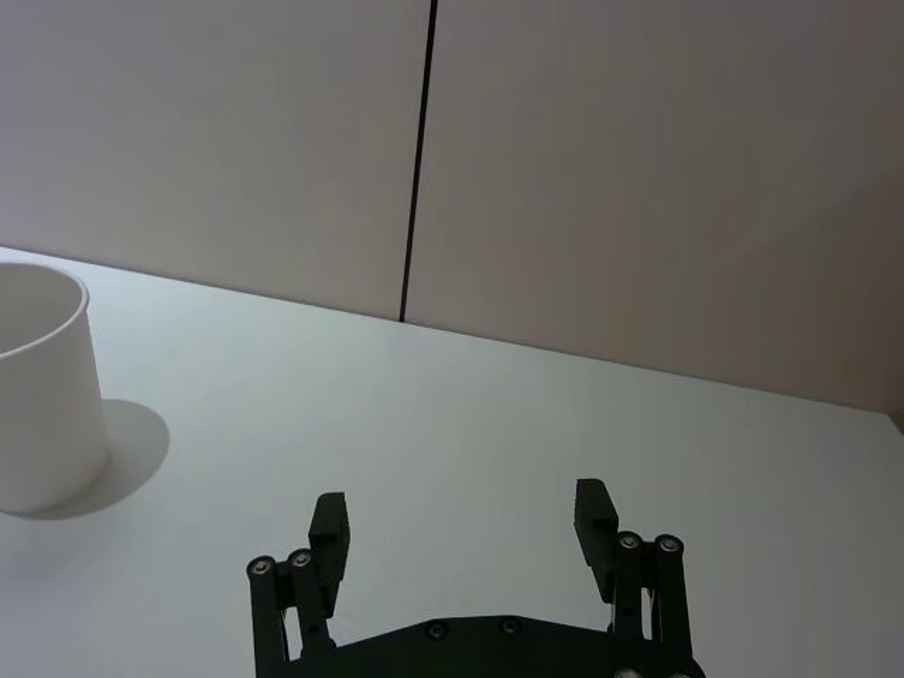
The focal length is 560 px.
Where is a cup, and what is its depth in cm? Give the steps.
Location: (54, 452)
Edges: (54, 269), (54, 506)
Size in the image = 506 − 269 = 237 px
Actual size ≈ 13.5 cm
Distance from the camera = focal length × actual size ÷ size in the image = 560 × 13.5 ÷ 237 = 31.9 cm
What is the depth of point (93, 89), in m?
0.393
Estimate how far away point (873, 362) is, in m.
0.425
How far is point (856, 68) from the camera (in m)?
0.311
